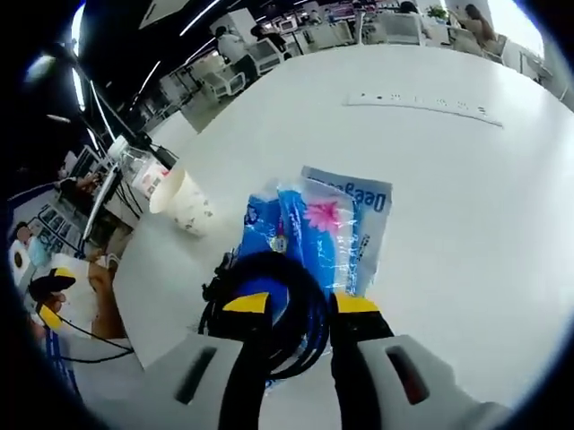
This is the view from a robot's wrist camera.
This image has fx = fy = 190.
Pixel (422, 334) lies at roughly 9.4 cm from the camera.
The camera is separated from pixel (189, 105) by 415.1 cm.
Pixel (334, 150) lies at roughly 23.2 cm from the camera.
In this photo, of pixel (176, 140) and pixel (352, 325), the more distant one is pixel (176, 140).
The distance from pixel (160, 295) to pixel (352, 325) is 28.2 cm.
